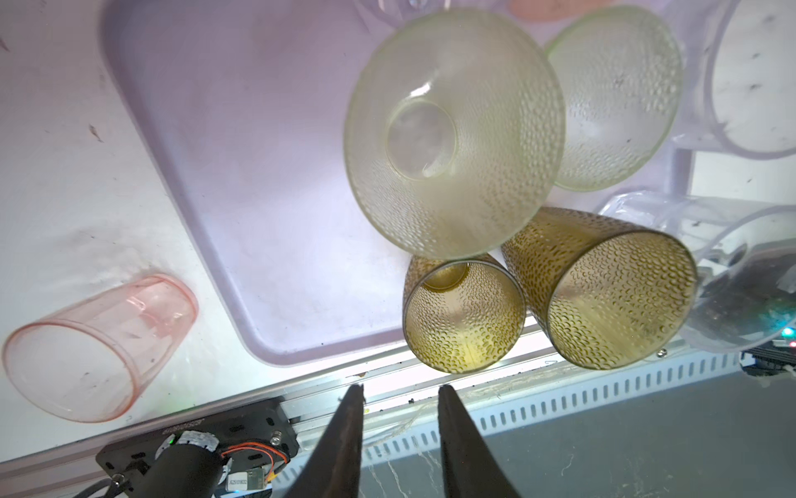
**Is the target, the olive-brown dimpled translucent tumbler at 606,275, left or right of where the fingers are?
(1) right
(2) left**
1

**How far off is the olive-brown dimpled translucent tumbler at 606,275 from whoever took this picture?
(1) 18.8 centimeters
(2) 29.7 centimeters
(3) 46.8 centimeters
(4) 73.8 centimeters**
1

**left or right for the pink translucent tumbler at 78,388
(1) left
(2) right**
1

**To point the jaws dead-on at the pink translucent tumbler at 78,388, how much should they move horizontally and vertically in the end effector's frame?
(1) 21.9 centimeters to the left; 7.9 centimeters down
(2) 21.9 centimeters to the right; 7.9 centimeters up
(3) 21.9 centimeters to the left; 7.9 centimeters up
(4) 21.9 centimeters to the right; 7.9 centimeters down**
1

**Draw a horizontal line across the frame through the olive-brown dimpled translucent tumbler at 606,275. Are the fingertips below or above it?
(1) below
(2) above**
1

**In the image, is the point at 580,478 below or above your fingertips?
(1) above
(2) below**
2

